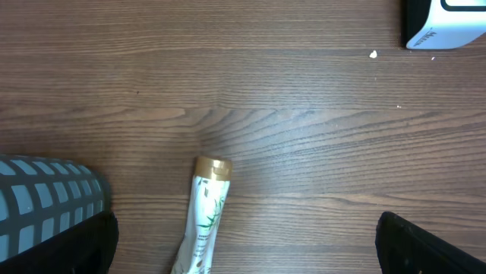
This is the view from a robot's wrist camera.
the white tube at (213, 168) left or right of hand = left
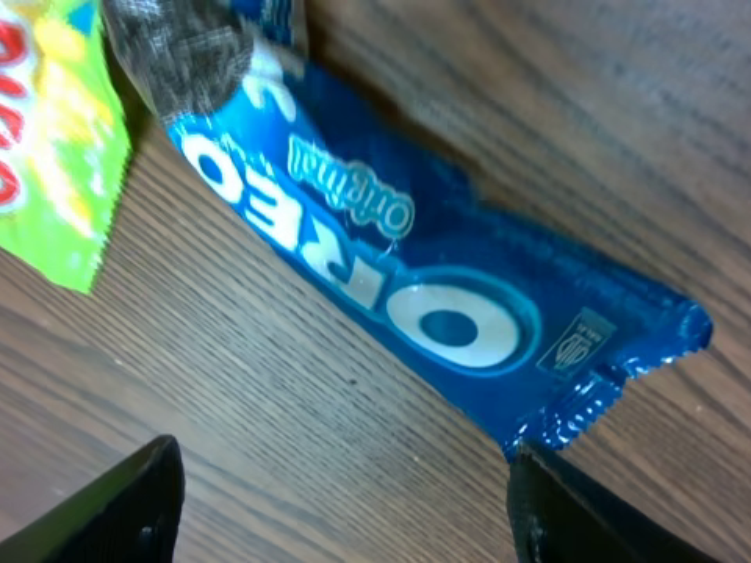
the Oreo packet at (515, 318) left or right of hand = right
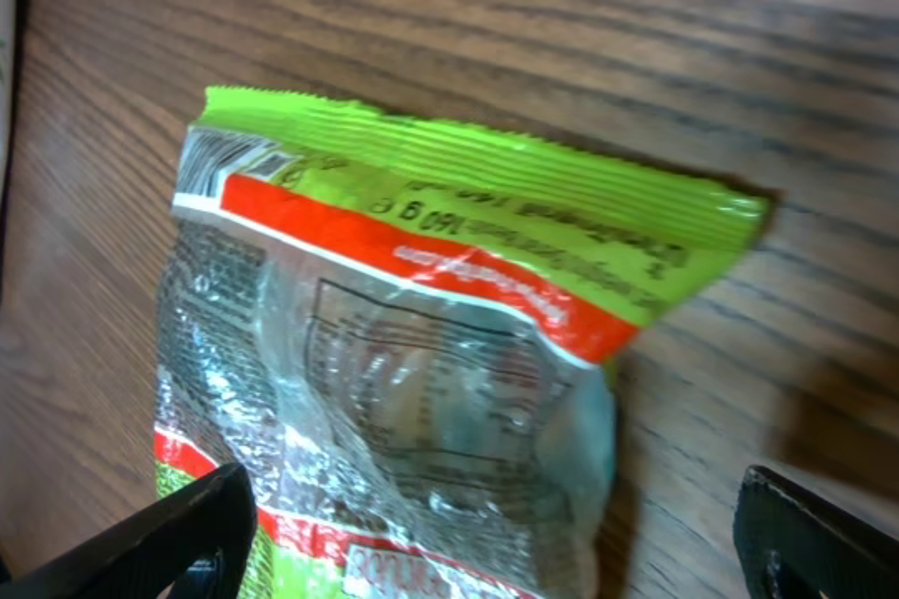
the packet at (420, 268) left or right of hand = left
